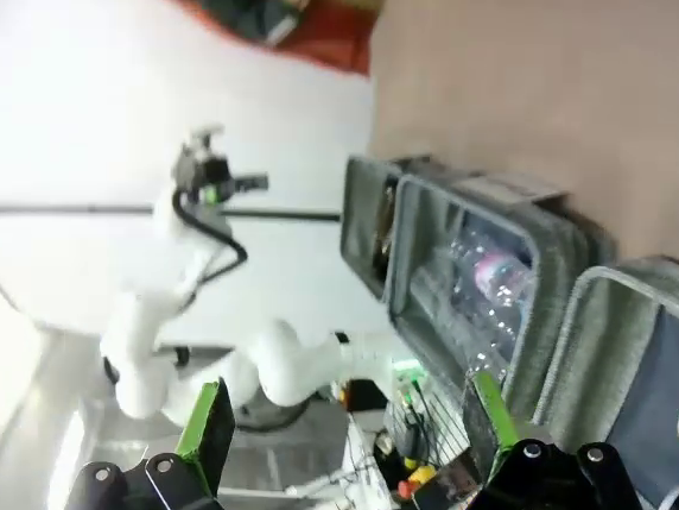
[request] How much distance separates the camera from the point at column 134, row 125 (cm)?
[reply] 121.6 centimetres
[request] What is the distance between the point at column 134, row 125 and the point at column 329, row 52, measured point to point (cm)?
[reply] 65.2 centimetres
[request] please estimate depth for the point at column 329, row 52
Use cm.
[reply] 124.2 centimetres
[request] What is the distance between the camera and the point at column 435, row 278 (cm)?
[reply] 64.2 centimetres
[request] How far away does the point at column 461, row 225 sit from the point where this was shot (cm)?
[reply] 59.3 centimetres
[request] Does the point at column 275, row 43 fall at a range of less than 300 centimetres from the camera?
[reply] yes
